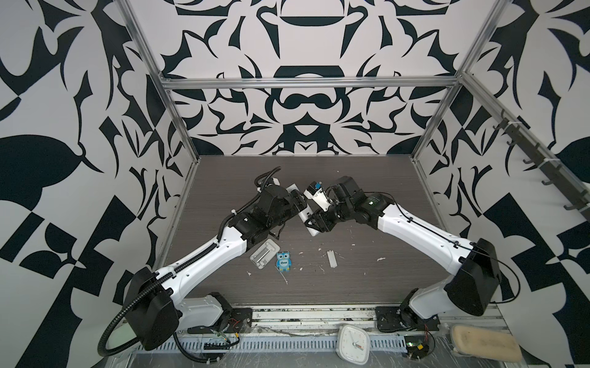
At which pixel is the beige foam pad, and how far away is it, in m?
(472, 340), 0.678 m
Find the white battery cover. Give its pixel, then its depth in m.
(264, 254), 0.877 m
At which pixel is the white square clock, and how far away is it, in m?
(353, 344), 0.682 m
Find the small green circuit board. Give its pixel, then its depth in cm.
(417, 346), 71.1 cm
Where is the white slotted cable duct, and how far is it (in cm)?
(309, 344), 71.5 cm
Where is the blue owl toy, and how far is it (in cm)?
(284, 262), 85.7 cm
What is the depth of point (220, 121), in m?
1.11
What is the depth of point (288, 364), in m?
0.68
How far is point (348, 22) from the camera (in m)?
0.80
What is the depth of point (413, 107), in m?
1.06
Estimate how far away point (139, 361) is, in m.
0.69
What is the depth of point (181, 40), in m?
0.84
